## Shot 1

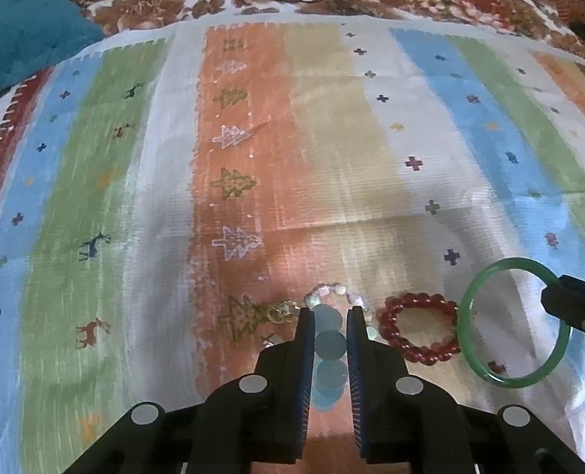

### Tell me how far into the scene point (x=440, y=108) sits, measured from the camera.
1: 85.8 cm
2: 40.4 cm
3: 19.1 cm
2: 40.4 cm

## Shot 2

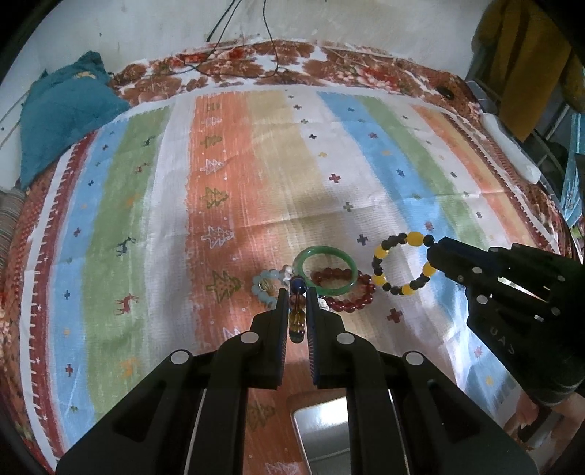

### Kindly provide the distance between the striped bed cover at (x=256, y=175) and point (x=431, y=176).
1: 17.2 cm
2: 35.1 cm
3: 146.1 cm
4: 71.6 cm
2: 35.1 cm

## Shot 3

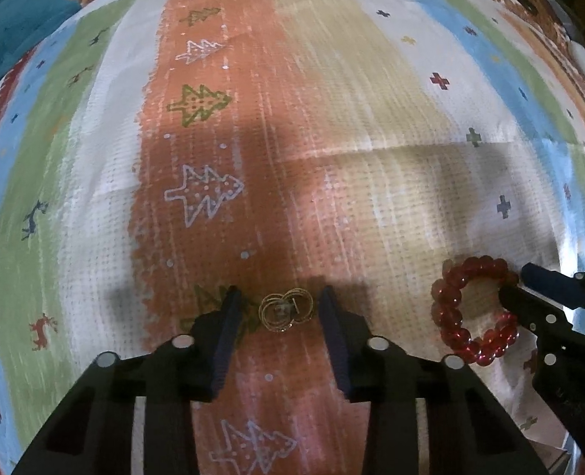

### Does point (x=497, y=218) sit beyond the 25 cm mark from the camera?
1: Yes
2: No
2: No

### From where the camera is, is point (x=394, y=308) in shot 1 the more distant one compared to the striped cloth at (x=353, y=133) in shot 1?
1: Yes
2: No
2: No

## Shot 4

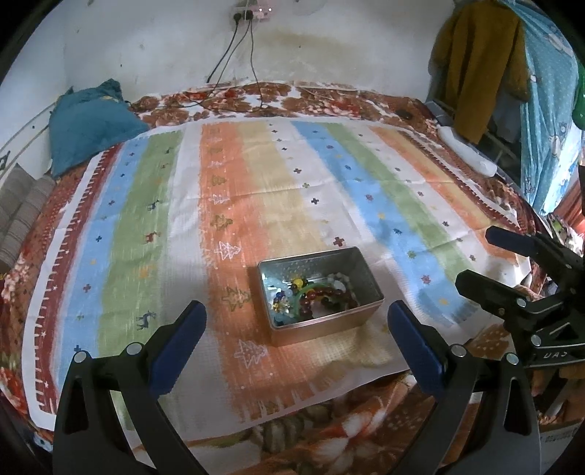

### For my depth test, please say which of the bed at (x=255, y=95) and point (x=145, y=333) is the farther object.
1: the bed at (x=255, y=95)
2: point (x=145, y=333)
1: the bed at (x=255, y=95)

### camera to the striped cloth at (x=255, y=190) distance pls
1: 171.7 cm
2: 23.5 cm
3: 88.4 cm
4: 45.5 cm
4: 45.5 cm

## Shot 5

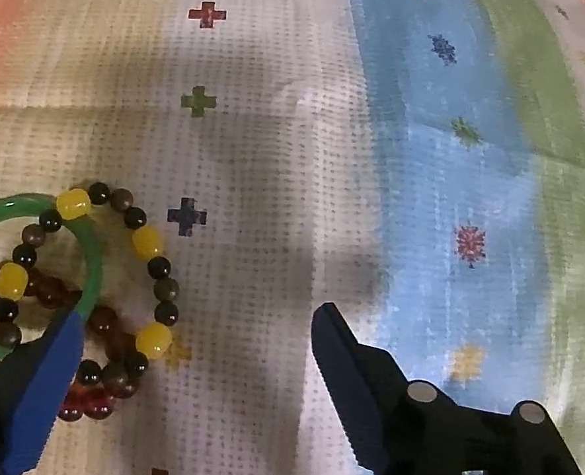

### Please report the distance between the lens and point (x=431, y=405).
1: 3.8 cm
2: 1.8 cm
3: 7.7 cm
3: 7.7 cm

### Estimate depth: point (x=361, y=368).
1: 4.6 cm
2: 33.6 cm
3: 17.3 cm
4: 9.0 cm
4: 9.0 cm

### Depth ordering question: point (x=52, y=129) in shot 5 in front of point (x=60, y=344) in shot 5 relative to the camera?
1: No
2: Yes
1: No

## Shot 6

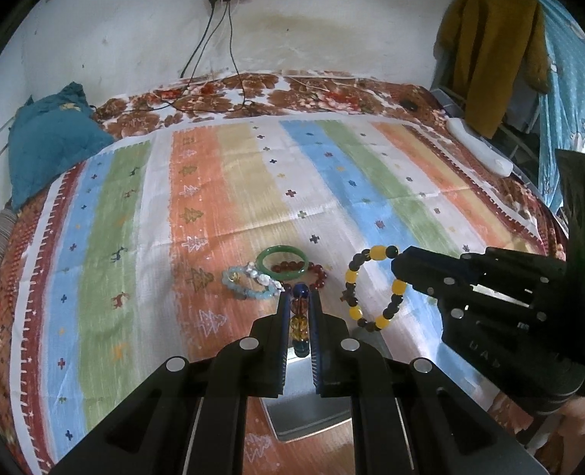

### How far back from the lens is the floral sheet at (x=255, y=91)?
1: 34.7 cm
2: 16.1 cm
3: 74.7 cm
3: 74.7 cm

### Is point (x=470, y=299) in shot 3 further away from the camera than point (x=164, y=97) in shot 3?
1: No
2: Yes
1: No

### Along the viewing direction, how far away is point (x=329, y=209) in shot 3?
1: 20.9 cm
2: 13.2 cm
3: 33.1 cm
2: 13.2 cm

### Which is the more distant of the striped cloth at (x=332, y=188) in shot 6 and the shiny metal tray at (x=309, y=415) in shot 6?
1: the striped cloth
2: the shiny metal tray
1: the striped cloth

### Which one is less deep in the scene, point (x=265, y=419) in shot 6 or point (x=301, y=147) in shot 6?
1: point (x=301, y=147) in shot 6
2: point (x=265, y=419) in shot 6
2: point (x=265, y=419) in shot 6

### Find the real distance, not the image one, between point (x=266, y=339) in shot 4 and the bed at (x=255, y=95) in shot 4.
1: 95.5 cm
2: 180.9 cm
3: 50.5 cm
1: 95.5 cm

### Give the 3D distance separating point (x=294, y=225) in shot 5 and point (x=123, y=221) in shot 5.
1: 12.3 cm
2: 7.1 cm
2: 7.1 cm

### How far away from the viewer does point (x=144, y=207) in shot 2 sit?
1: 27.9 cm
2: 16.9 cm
1: 27.9 cm

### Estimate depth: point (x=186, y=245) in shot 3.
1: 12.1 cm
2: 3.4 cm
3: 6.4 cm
1: 12.1 cm

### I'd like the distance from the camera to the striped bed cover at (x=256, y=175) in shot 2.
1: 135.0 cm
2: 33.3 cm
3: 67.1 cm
2: 33.3 cm

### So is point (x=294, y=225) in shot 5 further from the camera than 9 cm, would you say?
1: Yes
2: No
1: Yes

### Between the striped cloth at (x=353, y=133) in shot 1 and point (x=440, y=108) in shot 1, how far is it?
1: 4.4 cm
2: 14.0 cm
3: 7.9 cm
2: 14.0 cm

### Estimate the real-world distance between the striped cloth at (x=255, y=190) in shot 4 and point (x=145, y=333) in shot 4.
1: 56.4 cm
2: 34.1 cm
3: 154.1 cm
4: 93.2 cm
2: 34.1 cm

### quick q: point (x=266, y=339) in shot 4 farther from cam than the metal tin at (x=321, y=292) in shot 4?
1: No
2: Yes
1: No

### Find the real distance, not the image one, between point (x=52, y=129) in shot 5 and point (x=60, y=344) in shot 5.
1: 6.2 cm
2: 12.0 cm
2: 12.0 cm

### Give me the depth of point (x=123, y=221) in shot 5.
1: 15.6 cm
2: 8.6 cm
1: 15.6 cm

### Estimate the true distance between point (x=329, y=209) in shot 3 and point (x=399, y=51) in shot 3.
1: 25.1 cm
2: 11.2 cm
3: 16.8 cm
3: 16.8 cm

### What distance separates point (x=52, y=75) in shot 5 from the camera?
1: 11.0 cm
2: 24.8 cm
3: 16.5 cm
3: 16.5 cm

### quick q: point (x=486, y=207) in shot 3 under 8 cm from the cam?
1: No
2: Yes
1: No

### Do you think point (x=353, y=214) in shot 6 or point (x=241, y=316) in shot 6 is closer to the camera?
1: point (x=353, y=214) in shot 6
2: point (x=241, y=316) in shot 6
2: point (x=241, y=316) in shot 6

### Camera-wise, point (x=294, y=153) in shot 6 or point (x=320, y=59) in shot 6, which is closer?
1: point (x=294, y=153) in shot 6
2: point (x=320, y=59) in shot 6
1: point (x=294, y=153) in shot 6

